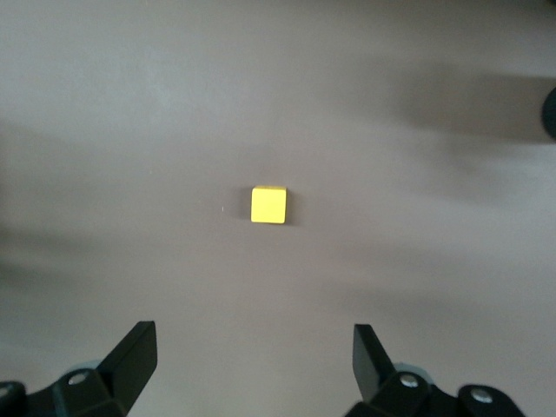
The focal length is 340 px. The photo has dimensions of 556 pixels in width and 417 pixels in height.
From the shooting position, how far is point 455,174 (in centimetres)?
52.0

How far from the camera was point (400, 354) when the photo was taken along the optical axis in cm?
57.1

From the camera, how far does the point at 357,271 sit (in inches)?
21.72

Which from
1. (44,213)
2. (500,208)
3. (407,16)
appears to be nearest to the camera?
(407,16)

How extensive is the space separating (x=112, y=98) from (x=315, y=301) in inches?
18.23

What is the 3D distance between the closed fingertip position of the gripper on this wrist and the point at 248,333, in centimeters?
44.4

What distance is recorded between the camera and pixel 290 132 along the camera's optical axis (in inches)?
20.56

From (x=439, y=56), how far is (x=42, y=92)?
617 millimetres

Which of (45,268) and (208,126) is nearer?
(208,126)

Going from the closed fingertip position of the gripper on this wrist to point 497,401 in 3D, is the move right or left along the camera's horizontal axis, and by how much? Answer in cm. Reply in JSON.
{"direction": "right", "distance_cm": 7.2}

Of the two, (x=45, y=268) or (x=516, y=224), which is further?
(x=45, y=268)

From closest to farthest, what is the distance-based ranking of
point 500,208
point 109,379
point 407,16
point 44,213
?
1. point 109,379
2. point 407,16
3. point 500,208
4. point 44,213

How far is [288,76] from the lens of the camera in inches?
20.03

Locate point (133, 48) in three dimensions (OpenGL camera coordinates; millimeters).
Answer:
(-226, 249, -513)

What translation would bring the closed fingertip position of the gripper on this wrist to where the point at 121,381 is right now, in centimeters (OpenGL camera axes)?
(-4.5, -0.1, 4.6)

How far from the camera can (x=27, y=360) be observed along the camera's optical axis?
0.608 metres

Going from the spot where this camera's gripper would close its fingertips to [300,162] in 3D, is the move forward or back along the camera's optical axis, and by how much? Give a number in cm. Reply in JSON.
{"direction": "forward", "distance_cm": 36.5}

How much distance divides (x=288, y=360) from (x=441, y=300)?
0.910 feet

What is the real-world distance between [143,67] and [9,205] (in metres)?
0.328

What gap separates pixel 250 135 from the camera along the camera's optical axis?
1.724 ft

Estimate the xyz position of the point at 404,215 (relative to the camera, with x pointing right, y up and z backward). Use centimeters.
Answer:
(19.7, -0.8, -53.3)

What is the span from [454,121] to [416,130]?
5.8 cm

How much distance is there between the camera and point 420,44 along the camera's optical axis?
493mm

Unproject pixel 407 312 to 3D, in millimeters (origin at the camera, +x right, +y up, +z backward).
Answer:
(212, -171, -559)

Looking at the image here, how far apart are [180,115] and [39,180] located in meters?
0.264

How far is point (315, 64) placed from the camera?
1.655 ft
